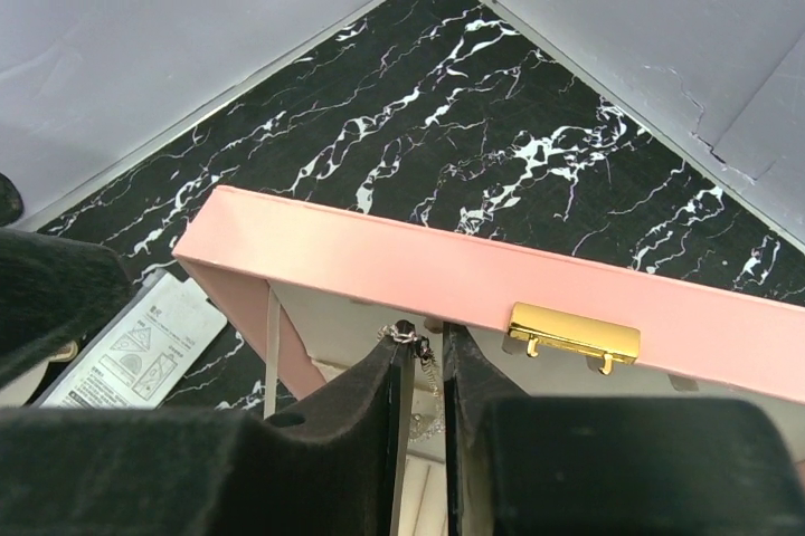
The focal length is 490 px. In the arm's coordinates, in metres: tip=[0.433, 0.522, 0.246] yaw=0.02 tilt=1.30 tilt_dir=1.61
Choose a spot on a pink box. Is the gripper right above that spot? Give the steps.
Pink box: at (360, 270)
Where the gripper would land: (425, 330)
Gap right in the picture ≈ -0.016 m
Gap up in the picture ≈ 0.010 m
Picture right, in the arm's axes = (cos(yaw), sin(yaw)) = (cos(0.02), sin(0.02)) = (1.000, 0.020)
Picture up, in the arm's axes = (-sin(yaw), cos(yaw)) = (-0.020, 1.000)
Move = gap right * picture right + gap up * picture up = -0.016 * (1.000, 0.020) + 0.010 * (-0.020, 1.000) = (-0.016, 0.010) m
New position = tip + move = (0.433, 0.522) + (-0.016, 0.010) = (0.417, 0.532) m
Length of the move = sqrt((-0.016)^2 + 0.010^2) = 0.019 m
Lined up (within 0.02 m)? 0.019 < 0.02, so yes
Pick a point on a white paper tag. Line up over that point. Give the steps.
White paper tag: at (125, 373)
Where the gripper would land: (425, 330)
Gap right in the picture ≈ -0.255 m
Gap up in the picture ≈ 0.039 m (measured parallel to the ground, though from here the point appears below the landing spot)
Picture right, in the arm's axes = (cos(yaw), sin(yaw)) = (cos(0.02), sin(0.02)) = (1.000, 0.020)
Picture up, in the arm's axes = (-sin(yaw), cos(yaw)) = (-0.020, 1.000)
Move = gap right * picture right + gap up * picture up = -0.255 * (1.000, 0.020) + 0.039 * (-0.020, 1.000) = (-0.256, 0.034) m
New position = tip + move = (0.433, 0.522) + (-0.256, 0.034) = (0.177, 0.556) m
Length of the move = sqrt((-0.256)^2 + 0.034^2) = 0.258 m
Already lined up (within 0.02 m)? 0.258 >= 0.02, so no
